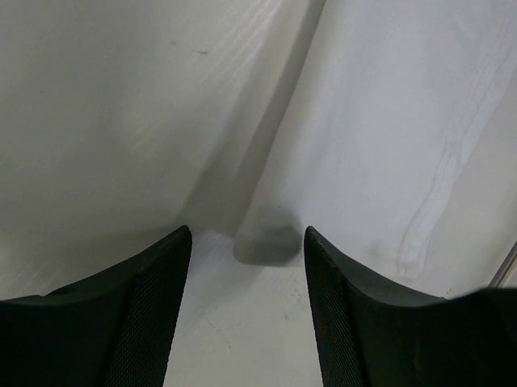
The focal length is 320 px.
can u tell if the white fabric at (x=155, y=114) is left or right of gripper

Left, that's it.

